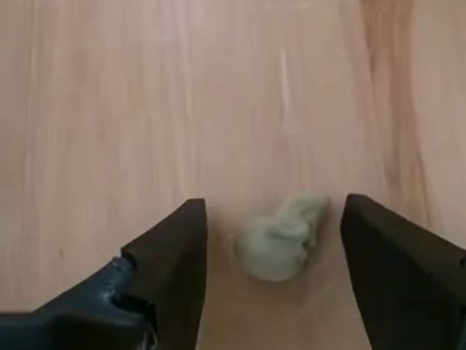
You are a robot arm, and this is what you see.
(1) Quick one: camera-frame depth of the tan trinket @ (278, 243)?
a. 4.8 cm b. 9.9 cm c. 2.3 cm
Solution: b. 9.9 cm
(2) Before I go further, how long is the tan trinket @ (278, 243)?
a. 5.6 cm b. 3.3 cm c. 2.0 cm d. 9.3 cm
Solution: c. 2.0 cm
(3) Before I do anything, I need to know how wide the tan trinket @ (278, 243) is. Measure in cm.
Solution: 1.3 cm
